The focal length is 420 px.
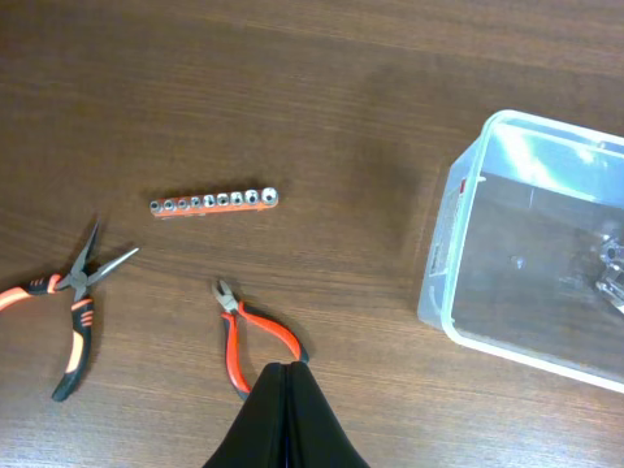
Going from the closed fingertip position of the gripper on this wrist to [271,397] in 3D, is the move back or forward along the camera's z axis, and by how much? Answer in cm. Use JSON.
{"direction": "back", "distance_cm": 2.1}

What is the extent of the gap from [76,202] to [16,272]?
8.6 centimetres

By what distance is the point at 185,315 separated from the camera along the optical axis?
0.390 m

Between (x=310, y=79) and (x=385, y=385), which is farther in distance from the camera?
(x=310, y=79)

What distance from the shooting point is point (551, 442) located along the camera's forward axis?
0.395 meters

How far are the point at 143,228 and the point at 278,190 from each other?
136 mm

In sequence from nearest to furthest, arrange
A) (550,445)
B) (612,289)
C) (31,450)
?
(31,450), (550,445), (612,289)

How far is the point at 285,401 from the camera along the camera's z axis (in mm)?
74

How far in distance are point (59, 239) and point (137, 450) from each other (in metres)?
0.209

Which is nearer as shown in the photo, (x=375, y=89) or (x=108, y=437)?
(x=108, y=437)

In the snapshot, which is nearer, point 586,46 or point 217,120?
point 217,120

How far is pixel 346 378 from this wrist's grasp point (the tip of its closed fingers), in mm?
315

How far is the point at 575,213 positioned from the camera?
16.95 inches

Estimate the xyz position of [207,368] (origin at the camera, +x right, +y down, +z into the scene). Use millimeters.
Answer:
(-97, 124, 384)

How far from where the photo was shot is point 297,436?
0.208 ft

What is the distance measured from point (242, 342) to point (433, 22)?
0.385m

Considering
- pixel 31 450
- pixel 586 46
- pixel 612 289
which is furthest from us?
pixel 586 46

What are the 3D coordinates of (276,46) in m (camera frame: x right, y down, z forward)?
(-0.038, -0.197, 0.439)

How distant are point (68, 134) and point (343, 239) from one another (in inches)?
11.61

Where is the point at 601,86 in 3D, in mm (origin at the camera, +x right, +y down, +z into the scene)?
(303, -155, 455)

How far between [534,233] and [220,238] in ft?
1.010

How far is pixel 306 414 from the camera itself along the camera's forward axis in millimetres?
69

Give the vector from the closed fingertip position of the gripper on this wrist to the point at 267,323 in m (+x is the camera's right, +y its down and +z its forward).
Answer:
(-0.035, 0.047, 0.288)

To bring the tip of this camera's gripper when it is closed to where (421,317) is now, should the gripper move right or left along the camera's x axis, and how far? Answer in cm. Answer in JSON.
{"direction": "right", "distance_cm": 10.8}

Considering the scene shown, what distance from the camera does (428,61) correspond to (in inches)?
17.61

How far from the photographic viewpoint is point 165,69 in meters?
0.427

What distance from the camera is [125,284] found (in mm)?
391
